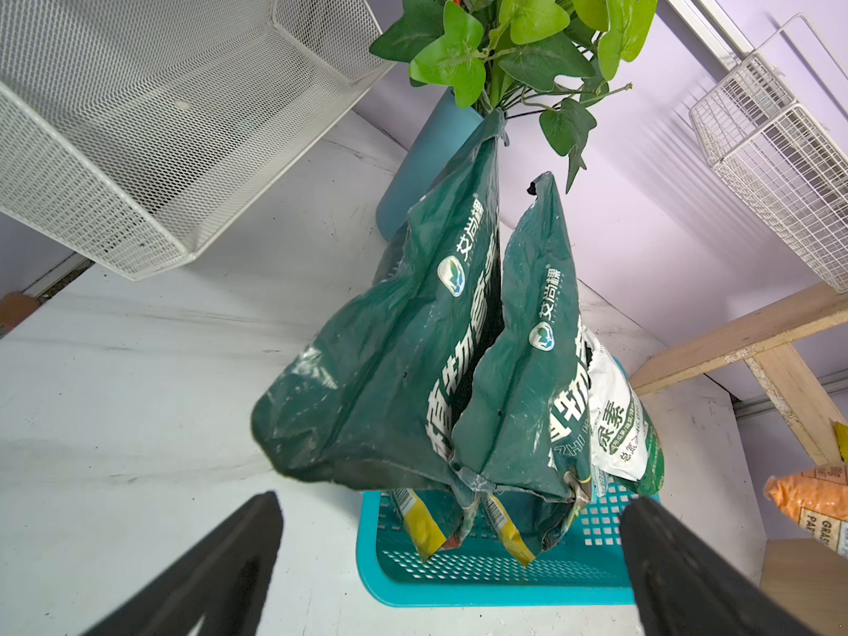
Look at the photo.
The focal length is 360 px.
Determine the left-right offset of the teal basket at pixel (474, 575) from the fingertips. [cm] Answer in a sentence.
The sideways correction needed to align the end effector with the teal basket at pixel (474, 575) is 1.3cm right.

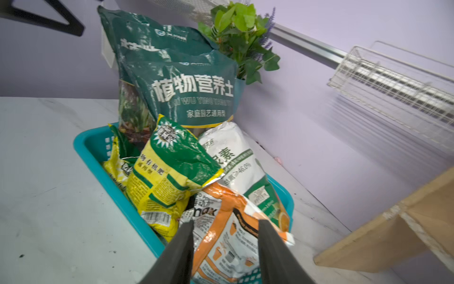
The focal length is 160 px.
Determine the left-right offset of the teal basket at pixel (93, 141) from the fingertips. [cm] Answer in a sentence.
The sideways correction needed to align the end effector with the teal basket at pixel (93, 141) is 22.3cm left.

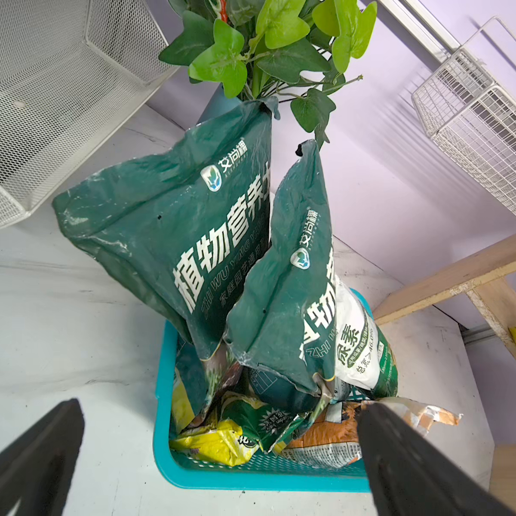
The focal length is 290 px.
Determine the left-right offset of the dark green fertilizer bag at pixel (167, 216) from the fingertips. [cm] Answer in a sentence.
The sideways correction needed to align the end effector with the dark green fertilizer bag at pixel (167, 216) is 3.5cm left.

